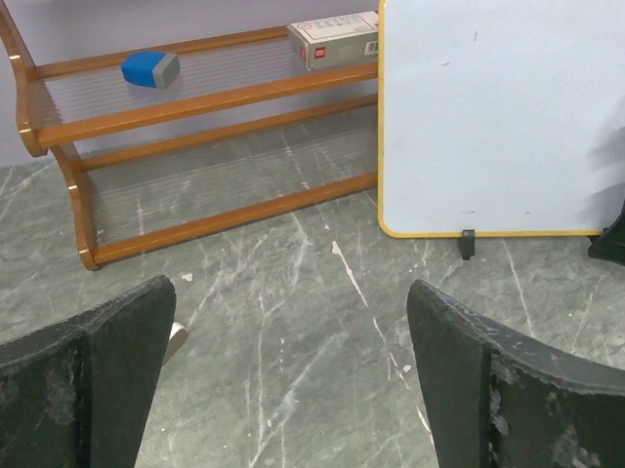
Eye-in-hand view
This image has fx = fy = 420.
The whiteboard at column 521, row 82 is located 43.5 centimeters from the end effector's fingertips.
